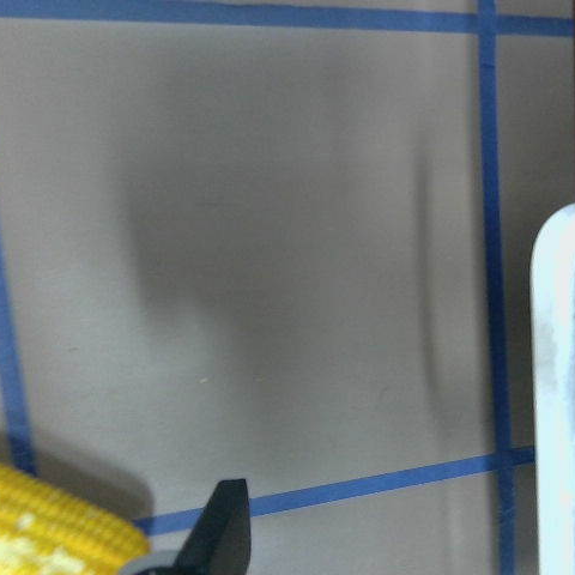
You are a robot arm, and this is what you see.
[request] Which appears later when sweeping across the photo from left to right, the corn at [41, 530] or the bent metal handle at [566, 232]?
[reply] The bent metal handle
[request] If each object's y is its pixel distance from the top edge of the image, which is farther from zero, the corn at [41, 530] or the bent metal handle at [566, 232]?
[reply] The corn
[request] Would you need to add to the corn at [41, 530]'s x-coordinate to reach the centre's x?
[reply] Yes
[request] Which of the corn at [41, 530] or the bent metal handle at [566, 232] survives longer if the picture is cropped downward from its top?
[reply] The corn
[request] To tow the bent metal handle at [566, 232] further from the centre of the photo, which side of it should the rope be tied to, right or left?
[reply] Right
